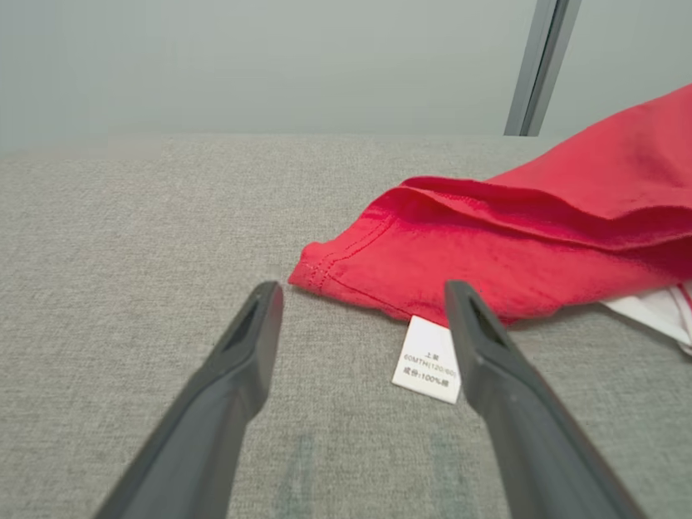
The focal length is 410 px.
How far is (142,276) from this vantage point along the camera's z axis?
21.2 centimetres

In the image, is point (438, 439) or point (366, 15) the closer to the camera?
point (438, 439)

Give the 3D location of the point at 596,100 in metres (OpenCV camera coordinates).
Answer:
(0.413, -0.264, 0.637)

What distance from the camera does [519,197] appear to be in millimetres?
197

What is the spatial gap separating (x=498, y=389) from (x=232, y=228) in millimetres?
200

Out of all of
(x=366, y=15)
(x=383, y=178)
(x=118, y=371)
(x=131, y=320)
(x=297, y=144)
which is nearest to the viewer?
(x=118, y=371)

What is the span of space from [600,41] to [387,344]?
2.172 ft

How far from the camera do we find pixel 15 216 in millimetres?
268

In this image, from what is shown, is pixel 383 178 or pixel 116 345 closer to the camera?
pixel 116 345

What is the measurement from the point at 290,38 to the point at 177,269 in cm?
48.4

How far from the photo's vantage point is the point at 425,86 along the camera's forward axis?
2.031ft

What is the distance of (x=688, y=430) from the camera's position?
0.461 feet

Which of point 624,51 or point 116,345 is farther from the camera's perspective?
point 624,51

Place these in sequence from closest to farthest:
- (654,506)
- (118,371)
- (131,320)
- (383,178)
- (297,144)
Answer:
(654,506) → (118,371) → (131,320) → (383,178) → (297,144)

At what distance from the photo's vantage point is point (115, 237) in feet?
0.789

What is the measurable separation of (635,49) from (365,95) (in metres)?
0.422

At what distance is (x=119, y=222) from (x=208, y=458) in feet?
0.749

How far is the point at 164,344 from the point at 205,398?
0.122m

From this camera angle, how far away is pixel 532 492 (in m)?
0.058

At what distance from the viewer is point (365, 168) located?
1.016 ft

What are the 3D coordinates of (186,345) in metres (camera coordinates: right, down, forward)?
(-0.068, 0.037, 0.177)

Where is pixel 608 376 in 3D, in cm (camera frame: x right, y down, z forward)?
(10.9, 4.9, 15.9)

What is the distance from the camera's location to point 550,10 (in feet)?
1.829
